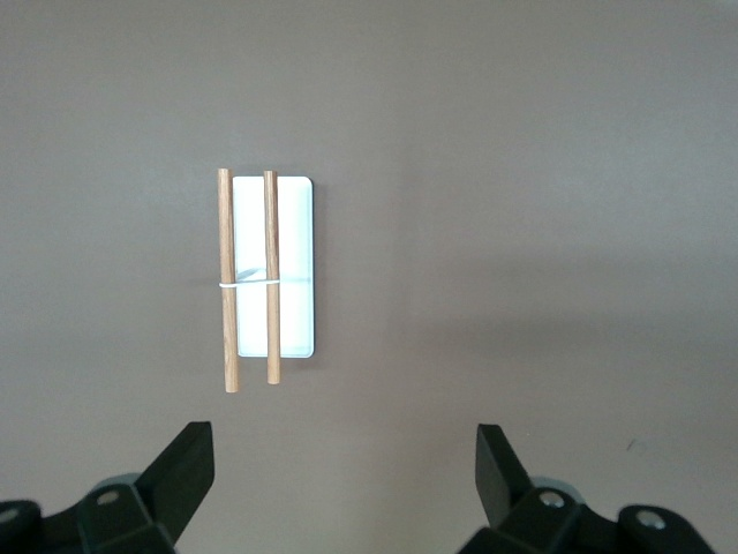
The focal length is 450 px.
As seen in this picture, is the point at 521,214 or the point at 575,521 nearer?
the point at 575,521

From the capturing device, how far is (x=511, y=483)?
11.5 cm

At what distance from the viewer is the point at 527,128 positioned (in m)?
0.573

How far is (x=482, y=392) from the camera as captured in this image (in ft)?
2.035

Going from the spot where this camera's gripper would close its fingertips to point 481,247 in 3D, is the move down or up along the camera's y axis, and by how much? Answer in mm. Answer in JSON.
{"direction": "up", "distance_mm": 108}

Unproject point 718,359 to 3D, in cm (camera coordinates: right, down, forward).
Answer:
(47.6, 10.6, 60.9)

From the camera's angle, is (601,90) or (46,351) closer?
(601,90)

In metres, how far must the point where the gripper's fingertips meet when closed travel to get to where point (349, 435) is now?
0.493

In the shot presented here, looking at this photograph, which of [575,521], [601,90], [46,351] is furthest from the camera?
[46,351]

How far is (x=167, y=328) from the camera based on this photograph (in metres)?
0.616

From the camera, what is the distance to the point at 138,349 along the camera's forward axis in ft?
2.035

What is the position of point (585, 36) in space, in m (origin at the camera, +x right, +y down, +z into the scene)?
(0.268, -0.309, 0.557)

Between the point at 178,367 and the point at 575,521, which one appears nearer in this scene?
the point at 575,521

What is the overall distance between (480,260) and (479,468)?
46.7 centimetres

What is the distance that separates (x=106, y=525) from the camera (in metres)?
0.096

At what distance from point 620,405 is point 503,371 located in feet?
0.570

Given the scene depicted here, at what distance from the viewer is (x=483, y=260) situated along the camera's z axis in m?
0.596

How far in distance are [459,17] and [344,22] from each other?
0.145 metres

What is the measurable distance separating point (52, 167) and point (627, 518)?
0.719 metres

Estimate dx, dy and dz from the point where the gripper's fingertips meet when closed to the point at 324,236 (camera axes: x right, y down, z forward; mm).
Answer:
(-53, -123, 431)

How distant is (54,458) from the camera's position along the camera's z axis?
0.643 meters

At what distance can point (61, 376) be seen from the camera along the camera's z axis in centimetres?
62.7

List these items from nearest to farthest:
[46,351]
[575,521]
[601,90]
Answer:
[575,521], [601,90], [46,351]

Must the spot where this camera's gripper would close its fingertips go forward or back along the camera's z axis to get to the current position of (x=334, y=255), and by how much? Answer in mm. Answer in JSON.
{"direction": "forward", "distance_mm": 434}

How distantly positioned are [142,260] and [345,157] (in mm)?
308

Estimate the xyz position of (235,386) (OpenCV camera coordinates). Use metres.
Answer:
(-0.154, 0.117, 0.504)

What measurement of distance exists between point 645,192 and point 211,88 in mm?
580
